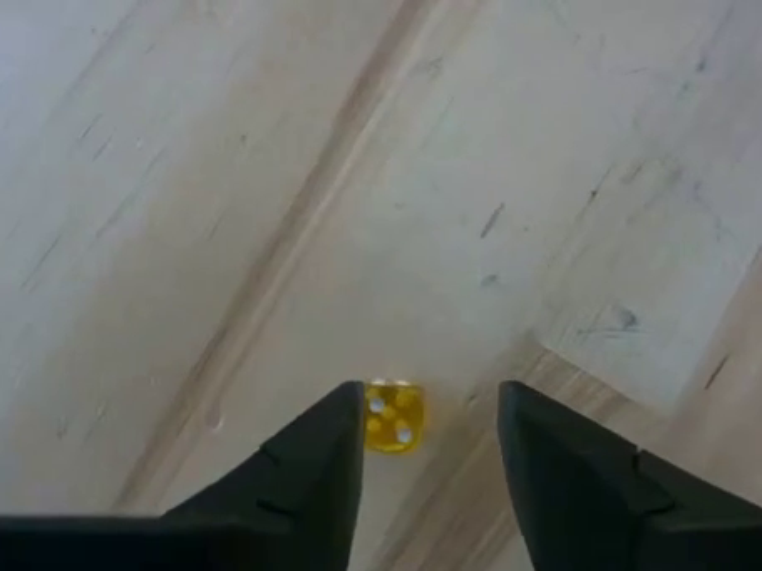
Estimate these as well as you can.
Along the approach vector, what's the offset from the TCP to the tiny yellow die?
Approx. 1.0 cm.
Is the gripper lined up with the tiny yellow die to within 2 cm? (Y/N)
Y
